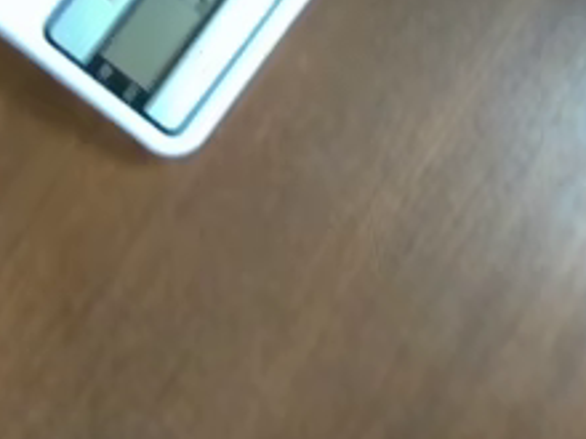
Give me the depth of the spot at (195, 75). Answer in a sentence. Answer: The spot at (195, 75) sits about 28 cm away.
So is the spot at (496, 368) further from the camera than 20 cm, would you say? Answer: Yes
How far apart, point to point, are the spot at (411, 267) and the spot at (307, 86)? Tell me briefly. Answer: Best guess: 7 cm.
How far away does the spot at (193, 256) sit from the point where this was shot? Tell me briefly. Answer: Maybe 30 cm.
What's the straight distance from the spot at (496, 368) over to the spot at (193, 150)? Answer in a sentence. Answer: It's about 14 cm.
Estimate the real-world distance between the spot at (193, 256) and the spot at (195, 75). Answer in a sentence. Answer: It comes to 6 cm.
